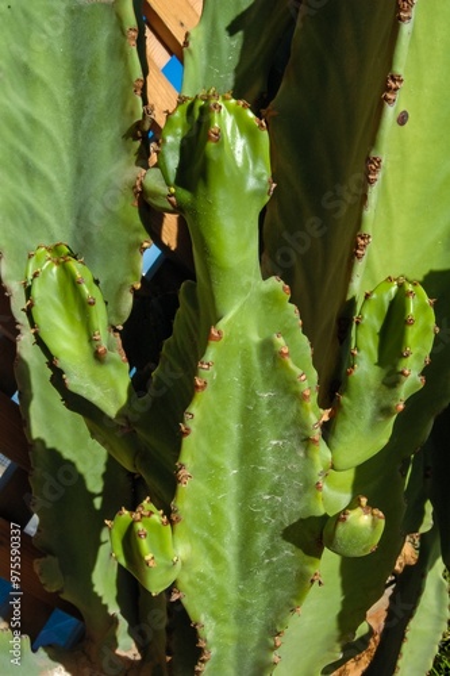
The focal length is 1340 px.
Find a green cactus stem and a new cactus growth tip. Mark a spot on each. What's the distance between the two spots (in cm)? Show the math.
Green cactus stem: at (381, 369), depth: about 73.6 cm
New cactus growth tip: at (76, 327), depth: about 77.5 cm
Difference in the image plane: about 17.4 cm
Depth difference = 77.5 - 73.6 = 3.9 cm
Total distance = sqrt(difference in the image plane^2 + depth difference^2) = sqrt(17.4^2 + 3.9^2) = 17.8 cm
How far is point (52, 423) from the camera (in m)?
0.95
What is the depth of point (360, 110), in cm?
80.0
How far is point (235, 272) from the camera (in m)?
0.72
